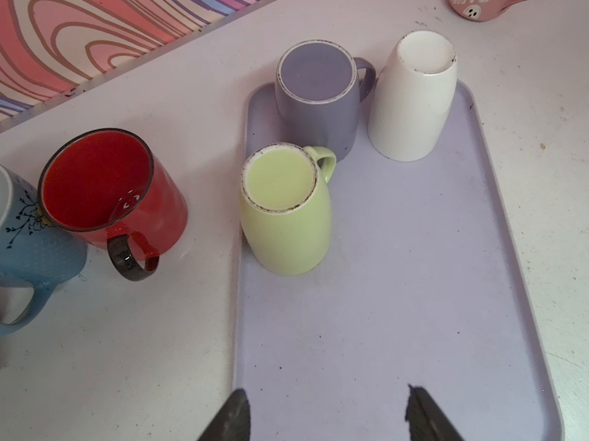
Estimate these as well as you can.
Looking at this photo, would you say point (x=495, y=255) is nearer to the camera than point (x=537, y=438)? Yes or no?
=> No.
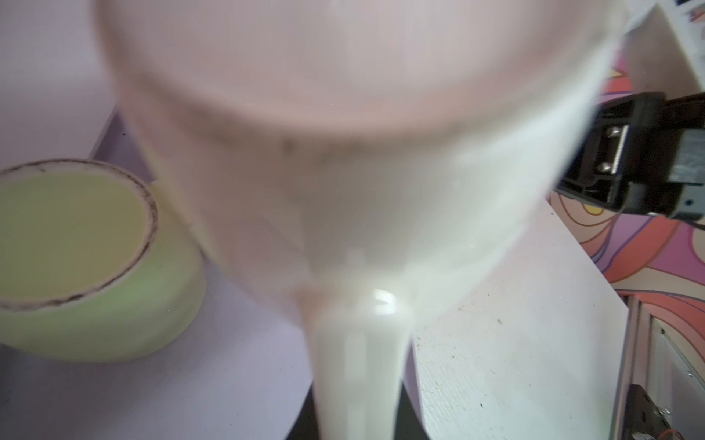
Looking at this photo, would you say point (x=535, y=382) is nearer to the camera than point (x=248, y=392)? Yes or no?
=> No.
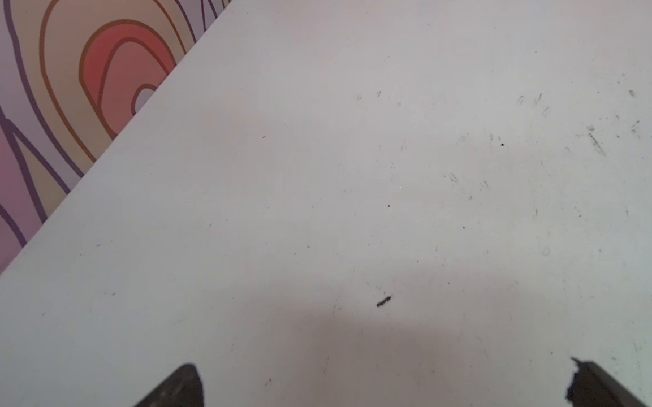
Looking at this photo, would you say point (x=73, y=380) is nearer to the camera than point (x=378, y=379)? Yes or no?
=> No.
